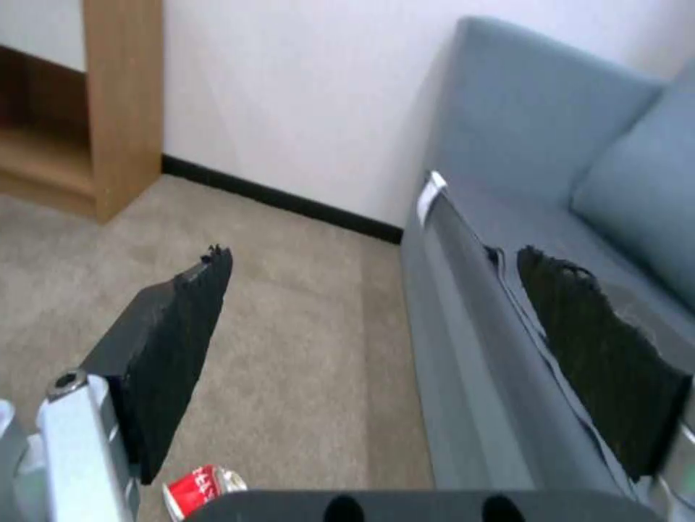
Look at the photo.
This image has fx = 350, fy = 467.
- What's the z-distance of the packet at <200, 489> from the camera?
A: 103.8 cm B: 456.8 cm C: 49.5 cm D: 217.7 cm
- C
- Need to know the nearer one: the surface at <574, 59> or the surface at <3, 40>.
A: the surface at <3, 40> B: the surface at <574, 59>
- A
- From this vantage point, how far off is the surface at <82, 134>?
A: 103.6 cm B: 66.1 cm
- A
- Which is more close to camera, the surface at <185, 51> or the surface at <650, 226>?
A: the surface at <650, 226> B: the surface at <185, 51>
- A
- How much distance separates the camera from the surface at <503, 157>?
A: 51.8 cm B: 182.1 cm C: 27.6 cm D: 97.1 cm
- D
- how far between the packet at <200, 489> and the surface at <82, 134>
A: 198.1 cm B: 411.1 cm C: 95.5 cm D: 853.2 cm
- C
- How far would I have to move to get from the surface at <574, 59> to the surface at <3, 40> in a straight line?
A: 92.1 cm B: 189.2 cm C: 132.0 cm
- C
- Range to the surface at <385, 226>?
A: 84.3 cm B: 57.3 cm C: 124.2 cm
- C
